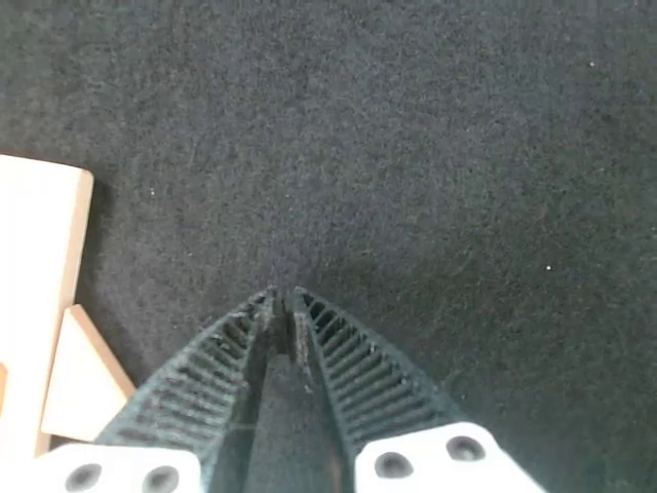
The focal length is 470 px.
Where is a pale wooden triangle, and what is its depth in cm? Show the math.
Pixel: (82, 379)
Edges: (53, 367), (134, 385)
Apparent size = √((134 - 53)² + (385 - 367)²) = 83 px
Real size ≈ 2.2 cm
Depth = focal length × real size / apparent size = 470 × 2.2 / 83 = 12.5 cm
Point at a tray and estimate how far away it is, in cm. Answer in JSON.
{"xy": [37, 257], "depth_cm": 13.0}
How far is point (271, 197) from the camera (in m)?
0.138
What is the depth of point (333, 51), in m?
0.140
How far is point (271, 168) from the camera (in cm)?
13.8
